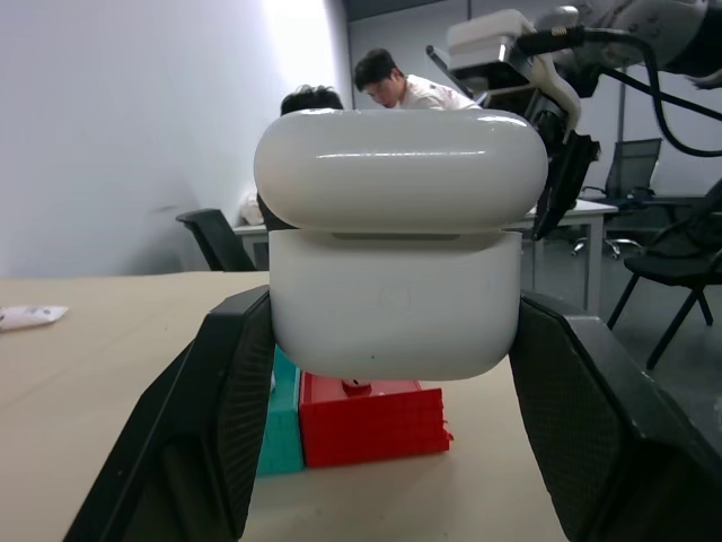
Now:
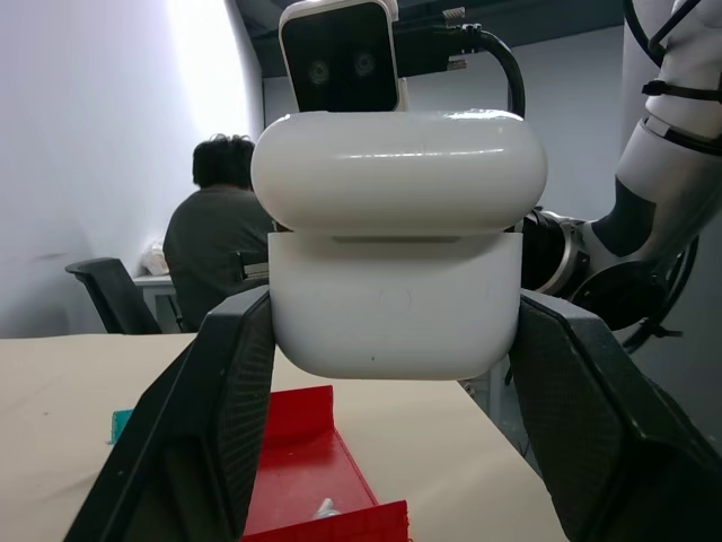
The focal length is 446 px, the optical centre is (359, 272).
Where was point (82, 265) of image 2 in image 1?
[190, 215]
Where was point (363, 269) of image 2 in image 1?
moved
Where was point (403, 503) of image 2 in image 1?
[438, 390]
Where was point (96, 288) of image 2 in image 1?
[201, 235]
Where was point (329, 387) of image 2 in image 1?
hidden
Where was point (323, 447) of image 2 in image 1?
hidden
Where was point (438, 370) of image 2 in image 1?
on the gripper
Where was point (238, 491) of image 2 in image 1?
on the gripper
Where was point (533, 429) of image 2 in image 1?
on the gripper
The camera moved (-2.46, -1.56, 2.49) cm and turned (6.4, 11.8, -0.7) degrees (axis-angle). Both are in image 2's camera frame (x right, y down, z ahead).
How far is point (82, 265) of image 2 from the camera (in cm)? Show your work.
Match in image 1: (190, 215)
Lens distortion: small
Corrected for the turn = (190, 215) rotated by (-6.4, -11.8, 0.7) degrees = (77, 259)
Parallax in y = 259 − 265 = -6 px, too small to triangulate
Depth ≈ 87.1 cm
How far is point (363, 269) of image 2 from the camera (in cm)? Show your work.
Match in image 1: it moved, so can't triangulate
Depth ≈ 8.7 cm
